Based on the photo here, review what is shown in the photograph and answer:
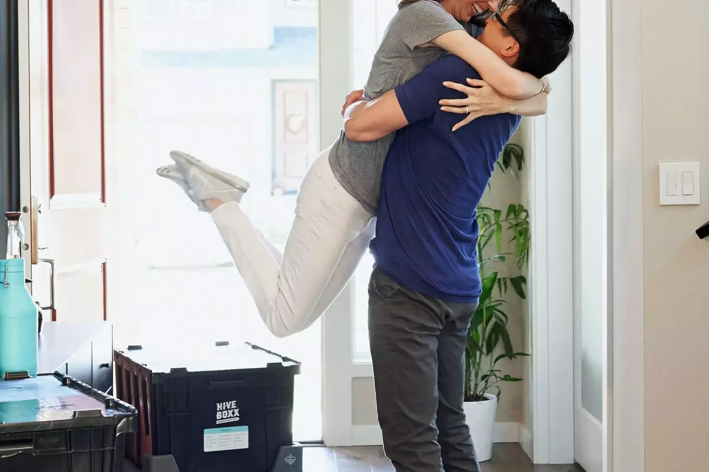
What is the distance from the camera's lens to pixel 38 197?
3778 mm

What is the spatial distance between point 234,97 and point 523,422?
5600mm

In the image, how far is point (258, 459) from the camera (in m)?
3.40

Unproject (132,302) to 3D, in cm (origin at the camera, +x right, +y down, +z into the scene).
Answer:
(-138, 41, 674)

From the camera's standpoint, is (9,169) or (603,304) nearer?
(603,304)

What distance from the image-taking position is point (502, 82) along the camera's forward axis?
2233 mm

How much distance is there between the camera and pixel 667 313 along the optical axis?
2769mm

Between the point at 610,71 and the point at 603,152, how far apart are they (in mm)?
262

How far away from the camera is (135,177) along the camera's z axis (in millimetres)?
6590

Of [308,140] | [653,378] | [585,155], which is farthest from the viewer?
[308,140]

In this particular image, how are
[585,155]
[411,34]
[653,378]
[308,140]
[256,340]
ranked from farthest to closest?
[308,140] > [256,340] > [585,155] > [653,378] > [411,34]

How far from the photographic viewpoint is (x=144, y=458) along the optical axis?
3356 mm

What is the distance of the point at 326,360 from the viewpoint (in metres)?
4.42

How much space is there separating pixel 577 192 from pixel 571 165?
119mm

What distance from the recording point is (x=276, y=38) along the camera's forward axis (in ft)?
31.2

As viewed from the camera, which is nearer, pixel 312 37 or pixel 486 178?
pixel 486 178

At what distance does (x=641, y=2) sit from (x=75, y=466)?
1793 mm

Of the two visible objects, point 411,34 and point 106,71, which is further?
point 106,71

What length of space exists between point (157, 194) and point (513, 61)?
6.79 metres

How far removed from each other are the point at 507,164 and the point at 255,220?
454cm

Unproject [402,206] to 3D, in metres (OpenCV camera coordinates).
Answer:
(0.11, -0.07, 2.37)

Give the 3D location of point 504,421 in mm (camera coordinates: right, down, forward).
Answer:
(634, 778, 4466)

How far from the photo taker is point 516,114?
2335 mm
